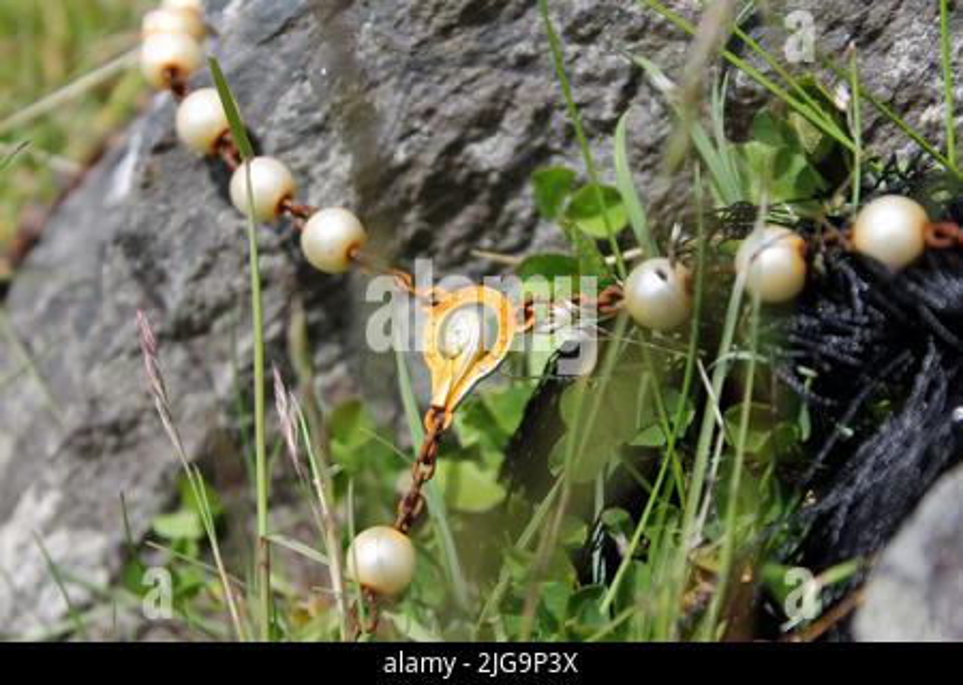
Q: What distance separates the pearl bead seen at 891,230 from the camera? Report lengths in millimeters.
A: 224 mm
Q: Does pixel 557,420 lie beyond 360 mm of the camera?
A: Nope
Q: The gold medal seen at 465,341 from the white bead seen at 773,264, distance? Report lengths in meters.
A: 0.039 m
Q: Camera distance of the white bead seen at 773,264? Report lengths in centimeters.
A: 22.7 cm
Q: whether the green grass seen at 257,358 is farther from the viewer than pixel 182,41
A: Nope
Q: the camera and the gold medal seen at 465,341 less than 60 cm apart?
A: Yep
